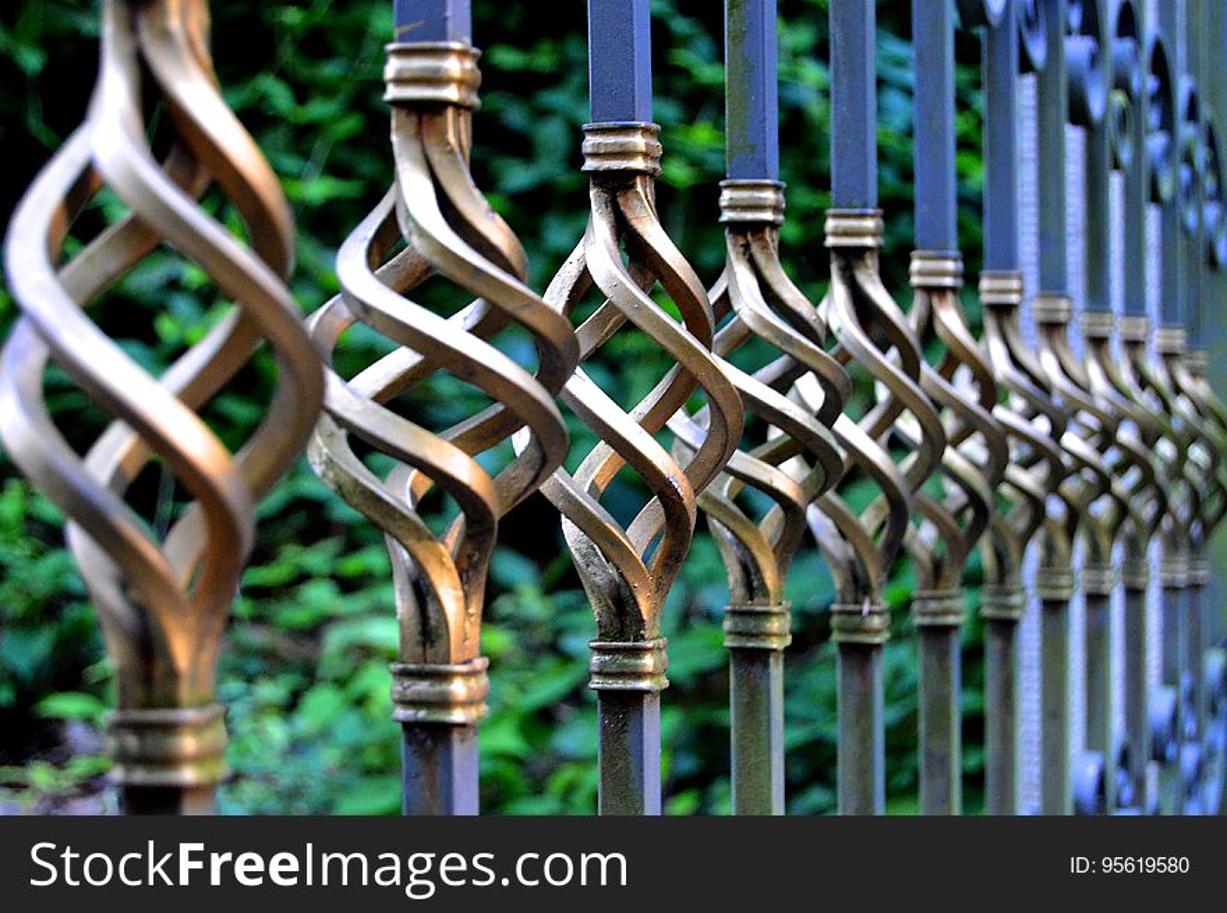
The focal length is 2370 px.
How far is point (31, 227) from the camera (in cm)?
56.1
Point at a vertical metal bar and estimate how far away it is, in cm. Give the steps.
Location: (1135, 545)
Opposite edges: (1135, 807), (1141, 16)
Apparent size = sqrt((1141 - 1135)^2 + (807 - 16)^2) = 791 px
Actual size: about 46.9 cm
Depth = focal length * actual size / apparent size = 2370 * 46.9 / 791 = 140.5 cm
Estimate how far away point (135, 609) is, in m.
0.569
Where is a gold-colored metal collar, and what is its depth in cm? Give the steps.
Location: (432, 74)
Opposite edges: (384, 70), (480, 77)
Apparent size = sqrt((480 - 384)^2 + (77 - 70)^2) = 96 px
Actual size: about 2.8 cm
Depth = focal length * actual size / apparent size = 2370 * 2.8 / 96 = 69.1 cm
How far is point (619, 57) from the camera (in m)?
0.785
